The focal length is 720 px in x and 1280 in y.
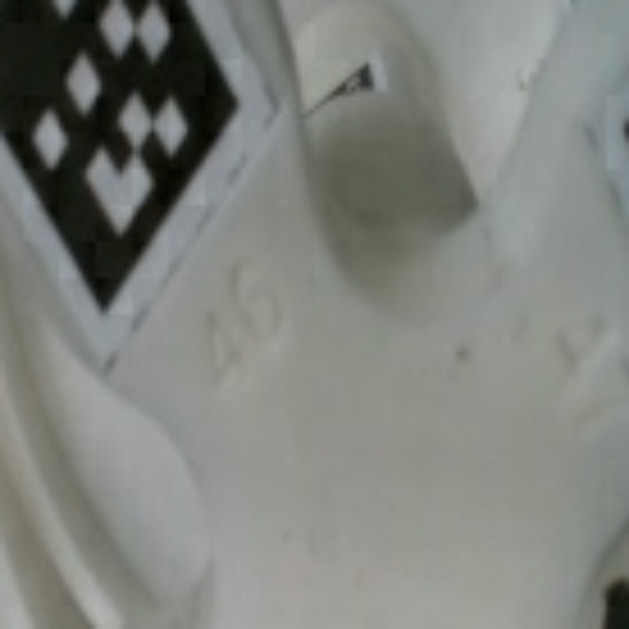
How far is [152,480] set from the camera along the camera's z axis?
0.674ft

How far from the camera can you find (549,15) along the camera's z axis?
0.177m

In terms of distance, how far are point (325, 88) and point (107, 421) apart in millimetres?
85

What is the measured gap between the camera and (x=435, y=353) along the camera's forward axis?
7.8 centimetres

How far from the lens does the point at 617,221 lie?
7.3cm

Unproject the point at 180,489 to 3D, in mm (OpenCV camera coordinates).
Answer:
(-39, 29, 206)

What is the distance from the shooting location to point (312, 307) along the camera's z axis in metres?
0.077

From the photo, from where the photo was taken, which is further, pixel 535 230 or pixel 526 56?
pixel 526 56

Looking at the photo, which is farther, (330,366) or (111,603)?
(111,603)

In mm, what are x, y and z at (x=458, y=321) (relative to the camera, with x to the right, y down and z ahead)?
(15, 0, 77)

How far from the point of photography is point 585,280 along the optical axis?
0.075 metres

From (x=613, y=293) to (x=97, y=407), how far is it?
0.156m

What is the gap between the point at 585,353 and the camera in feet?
0.253

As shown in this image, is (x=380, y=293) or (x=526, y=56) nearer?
(x=380, y=293)

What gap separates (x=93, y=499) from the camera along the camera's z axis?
206 mm

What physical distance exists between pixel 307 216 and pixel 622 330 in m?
0.032

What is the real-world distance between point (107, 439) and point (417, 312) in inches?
5.69
